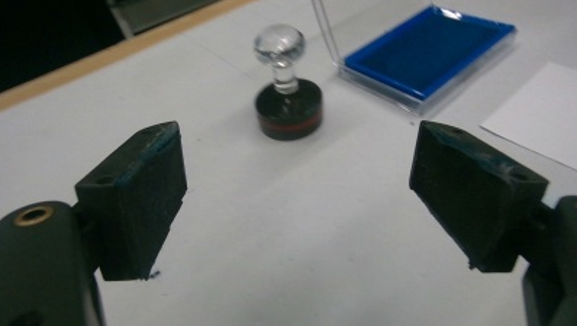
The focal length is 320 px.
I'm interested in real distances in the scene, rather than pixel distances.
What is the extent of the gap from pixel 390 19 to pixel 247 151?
200 millimetres

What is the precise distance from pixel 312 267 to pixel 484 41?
231 mm

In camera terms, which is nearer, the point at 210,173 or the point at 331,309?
the point at 331,309

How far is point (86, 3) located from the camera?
128.3 cm

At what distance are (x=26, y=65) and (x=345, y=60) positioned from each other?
5.123 feet

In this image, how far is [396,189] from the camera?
191 mm

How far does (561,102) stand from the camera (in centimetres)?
22.1

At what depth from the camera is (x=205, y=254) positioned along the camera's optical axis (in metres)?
0.177

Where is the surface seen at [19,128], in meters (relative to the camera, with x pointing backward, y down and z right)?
(-0.281, -0.032, -0.246)

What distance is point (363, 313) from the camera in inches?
5.82

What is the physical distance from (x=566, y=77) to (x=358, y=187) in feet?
0.611

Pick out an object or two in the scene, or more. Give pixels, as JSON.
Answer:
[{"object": "clear knob", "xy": [280, 47]}]

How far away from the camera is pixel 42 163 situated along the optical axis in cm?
24.5

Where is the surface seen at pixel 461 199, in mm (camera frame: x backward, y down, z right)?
(-86, 10, 47)

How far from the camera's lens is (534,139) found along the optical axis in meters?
0.203

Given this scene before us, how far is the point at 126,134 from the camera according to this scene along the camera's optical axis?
255mm

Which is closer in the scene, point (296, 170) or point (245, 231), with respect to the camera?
point (245, 231)

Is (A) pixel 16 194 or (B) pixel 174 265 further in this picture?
(A) pixel 16 194
